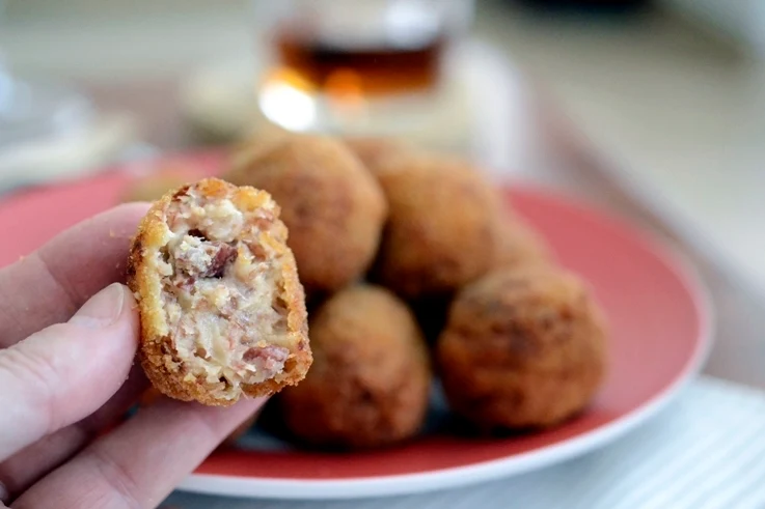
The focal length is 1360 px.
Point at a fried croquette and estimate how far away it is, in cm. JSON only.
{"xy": [217, 294], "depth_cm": 25.8}
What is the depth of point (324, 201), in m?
0.310
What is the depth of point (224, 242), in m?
0.262
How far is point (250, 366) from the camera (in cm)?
25.7
